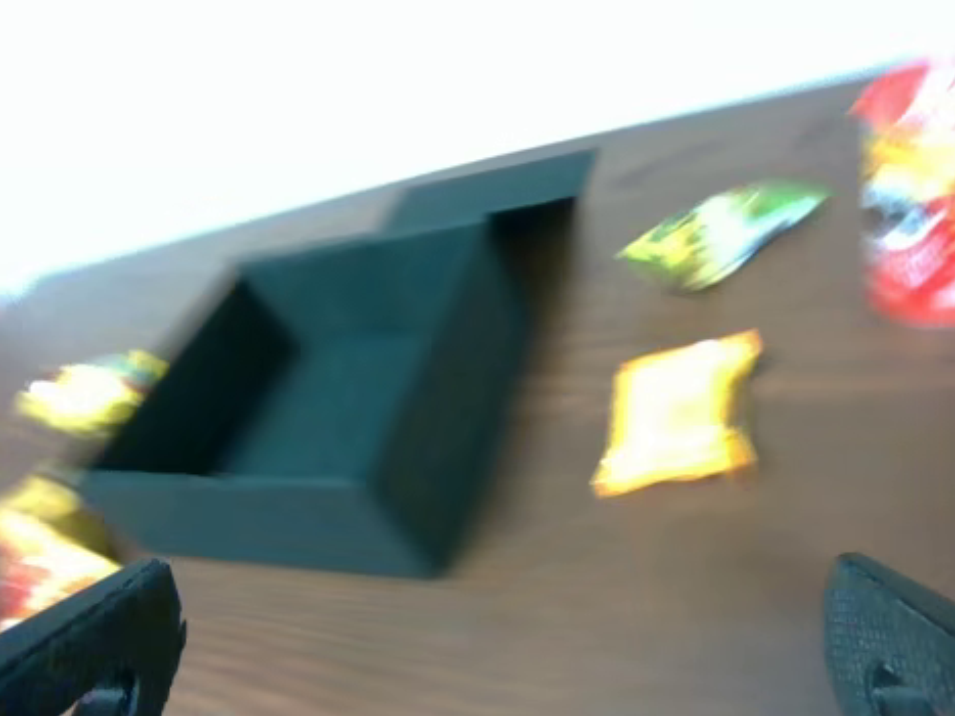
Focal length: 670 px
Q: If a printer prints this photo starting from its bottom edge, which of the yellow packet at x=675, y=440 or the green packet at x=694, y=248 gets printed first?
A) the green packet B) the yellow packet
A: B
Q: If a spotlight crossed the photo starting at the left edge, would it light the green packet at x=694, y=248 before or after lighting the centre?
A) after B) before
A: A
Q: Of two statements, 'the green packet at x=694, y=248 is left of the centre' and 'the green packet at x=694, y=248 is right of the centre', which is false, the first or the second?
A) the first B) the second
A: A
